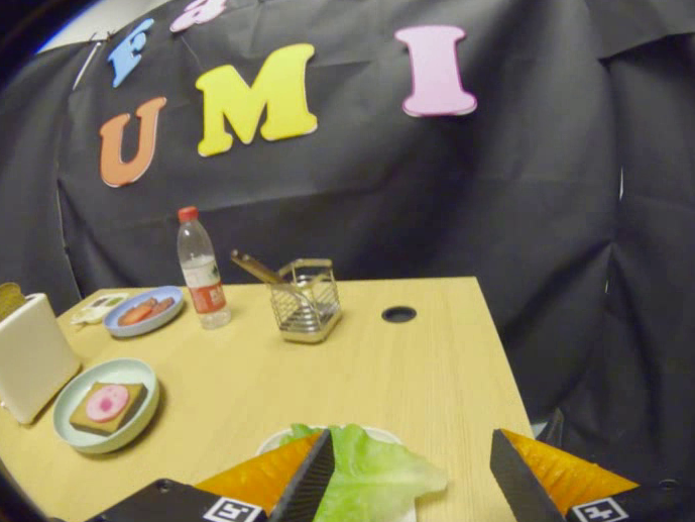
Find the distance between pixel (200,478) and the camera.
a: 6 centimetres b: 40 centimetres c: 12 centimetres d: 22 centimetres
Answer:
d
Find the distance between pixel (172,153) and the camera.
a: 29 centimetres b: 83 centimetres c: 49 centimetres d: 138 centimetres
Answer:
b
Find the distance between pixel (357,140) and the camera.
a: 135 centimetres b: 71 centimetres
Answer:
b
